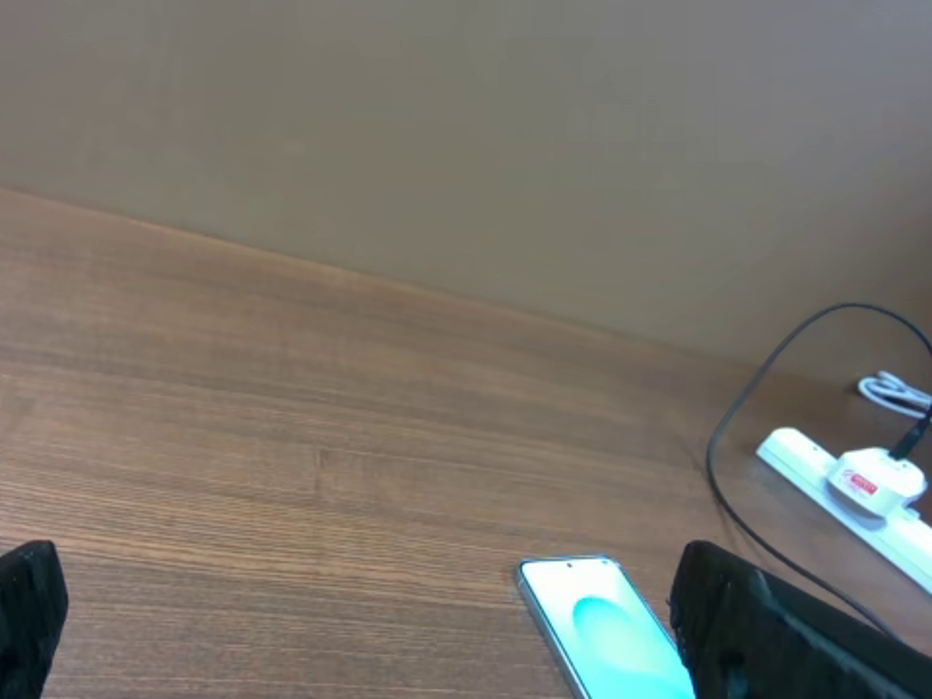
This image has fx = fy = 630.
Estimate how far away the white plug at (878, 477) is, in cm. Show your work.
True size ~ 4.5 cm
Edges: (860, 505), (892, 458)
Size in pixels = sqrt((892 - 860)**2 + (505 - 458)**2) = 57 px
Depth = focal length * true size / size in pixels = 630 * 4.5 / 57 = 49.7 cm
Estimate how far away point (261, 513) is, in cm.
32.8
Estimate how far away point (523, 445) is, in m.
0.457
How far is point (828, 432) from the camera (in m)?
0.654
